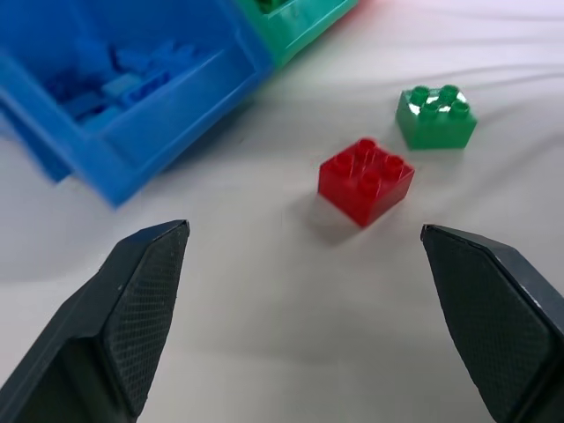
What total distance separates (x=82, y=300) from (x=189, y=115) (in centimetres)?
11.9

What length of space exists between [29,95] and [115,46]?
155mm

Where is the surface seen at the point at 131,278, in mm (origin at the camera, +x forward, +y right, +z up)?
(66, -28, -13)

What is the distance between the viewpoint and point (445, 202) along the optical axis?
0.170 metres

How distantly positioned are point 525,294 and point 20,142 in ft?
0.577

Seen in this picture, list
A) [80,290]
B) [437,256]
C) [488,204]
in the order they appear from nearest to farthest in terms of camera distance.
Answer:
[80,290] < [437,256] < [488,204]

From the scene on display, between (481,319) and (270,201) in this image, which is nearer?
(481,319)

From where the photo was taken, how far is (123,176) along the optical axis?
0.478 feet

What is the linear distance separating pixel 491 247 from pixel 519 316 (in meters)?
0.017

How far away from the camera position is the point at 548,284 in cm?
6.5

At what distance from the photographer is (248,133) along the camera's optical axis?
210mm

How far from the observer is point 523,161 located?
184mm

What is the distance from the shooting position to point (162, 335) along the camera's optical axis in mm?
79

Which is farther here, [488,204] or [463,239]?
[488,204]

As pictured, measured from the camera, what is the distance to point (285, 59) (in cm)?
20.7

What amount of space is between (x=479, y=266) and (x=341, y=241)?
0.286ft

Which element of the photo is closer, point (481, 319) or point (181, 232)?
point (481, 319)

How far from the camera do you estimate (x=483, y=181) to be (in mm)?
177

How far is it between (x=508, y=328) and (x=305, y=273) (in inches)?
3.59

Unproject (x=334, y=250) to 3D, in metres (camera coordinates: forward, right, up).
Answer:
(0.158, 0.024, -0.017)

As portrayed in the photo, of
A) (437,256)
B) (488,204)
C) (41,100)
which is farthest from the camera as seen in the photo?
(488,204)

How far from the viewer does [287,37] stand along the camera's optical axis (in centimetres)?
20.4

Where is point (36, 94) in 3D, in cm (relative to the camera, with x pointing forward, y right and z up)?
(12.8, -9.1, 4.4)
